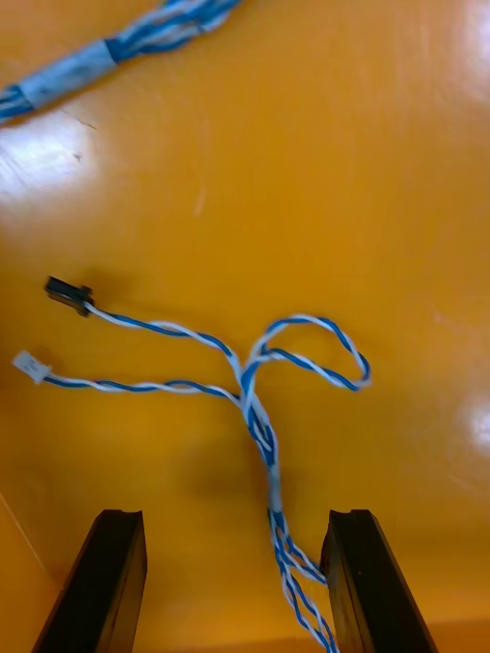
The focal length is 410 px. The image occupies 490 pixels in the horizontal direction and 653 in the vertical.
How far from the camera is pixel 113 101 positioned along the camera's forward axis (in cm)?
8.6

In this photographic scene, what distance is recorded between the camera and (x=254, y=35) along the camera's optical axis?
0.081 meters

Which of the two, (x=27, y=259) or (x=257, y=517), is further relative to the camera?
(x=257, y=517)

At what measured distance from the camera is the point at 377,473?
123mm

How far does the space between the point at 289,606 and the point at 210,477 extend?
6.6 cm

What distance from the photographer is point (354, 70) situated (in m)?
0.083

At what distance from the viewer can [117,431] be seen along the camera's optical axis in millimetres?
119

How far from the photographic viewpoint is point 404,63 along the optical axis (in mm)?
82

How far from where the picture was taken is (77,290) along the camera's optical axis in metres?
0.095

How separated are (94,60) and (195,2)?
2.2 centimetres

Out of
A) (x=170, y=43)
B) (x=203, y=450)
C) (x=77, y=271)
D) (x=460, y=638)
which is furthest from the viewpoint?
(x=460, y=638)

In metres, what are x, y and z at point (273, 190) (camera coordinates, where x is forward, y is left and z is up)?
(0.092, -0.006, 0.031)

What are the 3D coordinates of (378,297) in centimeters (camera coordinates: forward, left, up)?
(10.2, -3.3, 0.7)

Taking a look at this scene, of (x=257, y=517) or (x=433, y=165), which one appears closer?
(x=433, y=165)

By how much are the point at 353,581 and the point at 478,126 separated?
0.098 m

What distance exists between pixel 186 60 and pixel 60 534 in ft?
0.479

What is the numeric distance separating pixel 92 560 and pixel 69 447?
4.3cm

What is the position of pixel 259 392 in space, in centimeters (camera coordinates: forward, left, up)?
(11.3, -0.4, -1.8)

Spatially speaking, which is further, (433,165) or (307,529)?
(307,529)

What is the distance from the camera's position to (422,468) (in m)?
0.122

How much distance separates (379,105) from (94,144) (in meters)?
0.062

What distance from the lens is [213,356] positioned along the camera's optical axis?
10.9 cm

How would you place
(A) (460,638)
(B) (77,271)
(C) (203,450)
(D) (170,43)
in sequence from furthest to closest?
(A) (460,638) > (C) (203,450) > (B) (77,271) > (D) (170,43)
